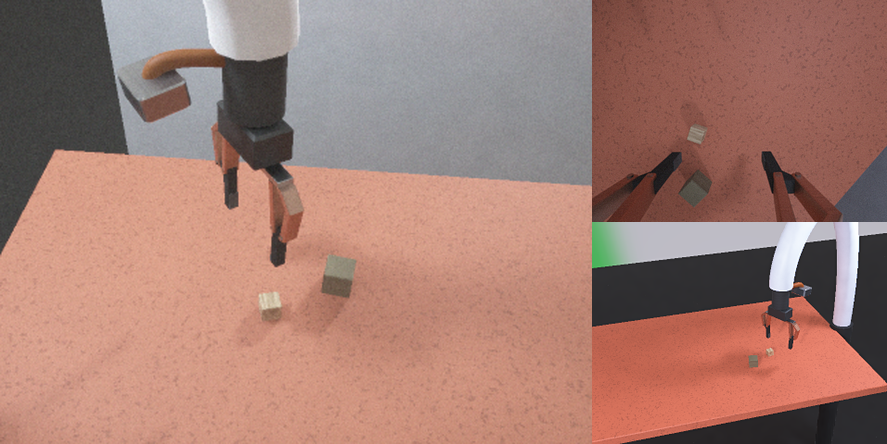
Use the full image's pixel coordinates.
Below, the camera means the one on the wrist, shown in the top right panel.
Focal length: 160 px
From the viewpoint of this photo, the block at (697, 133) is 0.225 meters away.
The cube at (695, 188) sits 0.226 meters from the camera.
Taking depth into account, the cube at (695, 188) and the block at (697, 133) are 0.077 meters apart.
